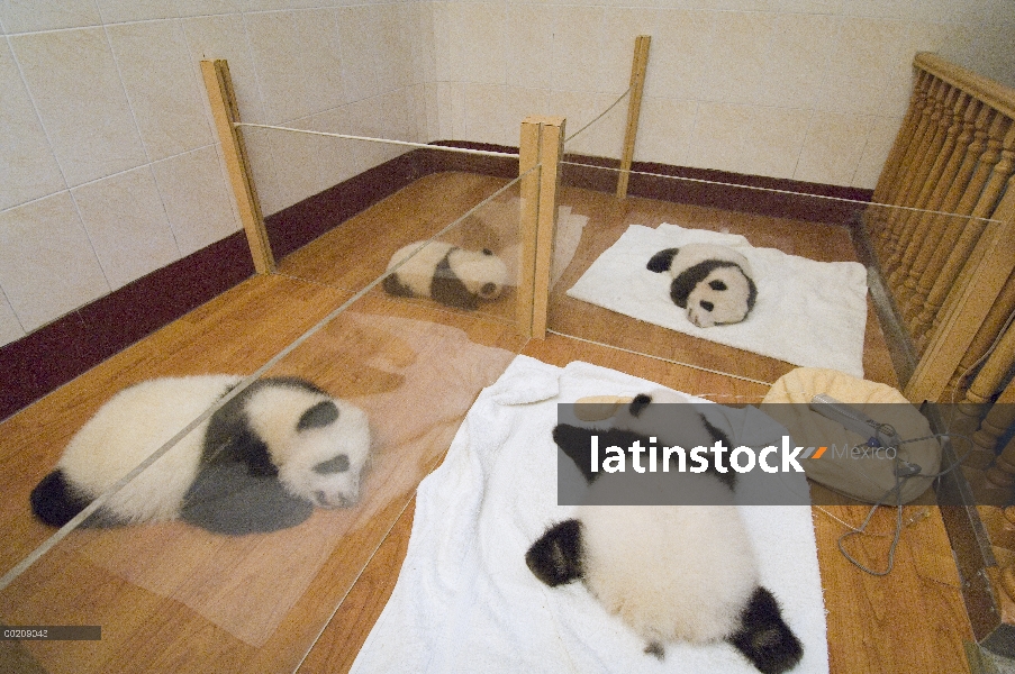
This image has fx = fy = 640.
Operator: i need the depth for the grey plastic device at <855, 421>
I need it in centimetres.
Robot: 138 cm
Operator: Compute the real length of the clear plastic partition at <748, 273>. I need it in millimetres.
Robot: 1128 mm
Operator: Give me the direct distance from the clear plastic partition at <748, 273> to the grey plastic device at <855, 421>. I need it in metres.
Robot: 0.61 m
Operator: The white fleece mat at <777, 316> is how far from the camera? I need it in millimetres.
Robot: 1809 mm
